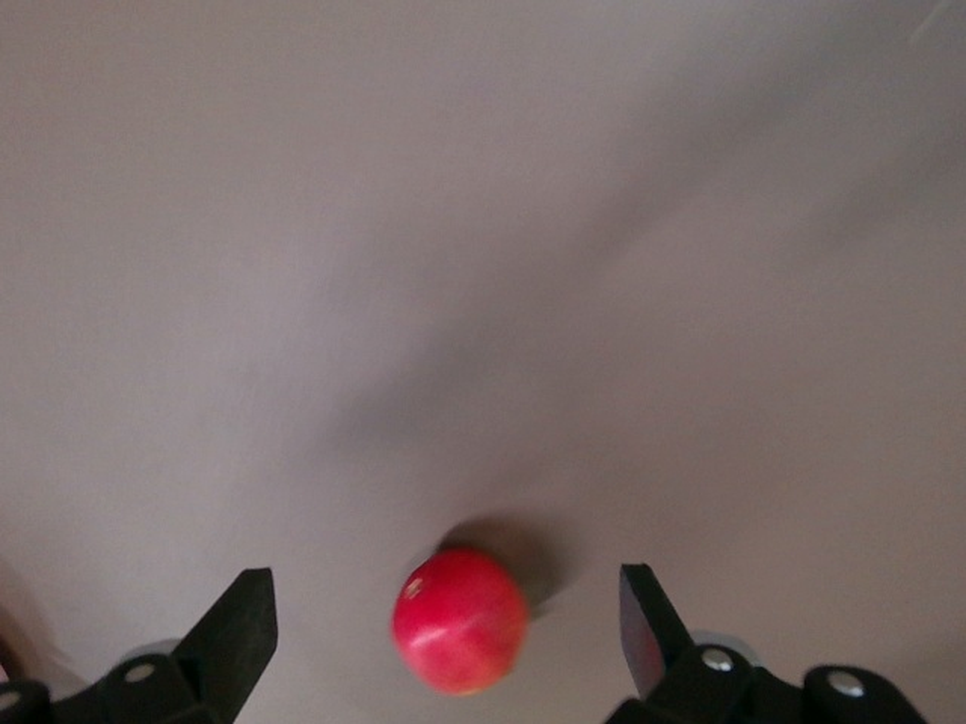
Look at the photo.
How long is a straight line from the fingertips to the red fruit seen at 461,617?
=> 16.4 cm away.
